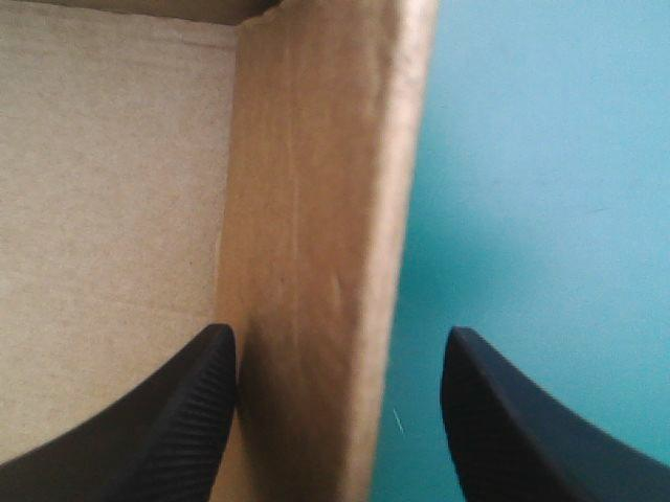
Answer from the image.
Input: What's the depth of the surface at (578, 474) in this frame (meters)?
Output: Approximately 0.066 meters.
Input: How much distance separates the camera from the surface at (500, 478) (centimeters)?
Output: That's 8.6 centimeters.
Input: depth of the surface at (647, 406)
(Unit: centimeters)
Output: It's 16.3 centimeters away.
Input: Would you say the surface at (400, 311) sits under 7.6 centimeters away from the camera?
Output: No.
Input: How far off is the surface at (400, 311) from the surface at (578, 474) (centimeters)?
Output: Roughly 10.3 centimeters.
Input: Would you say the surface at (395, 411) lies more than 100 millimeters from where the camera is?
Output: Yes.
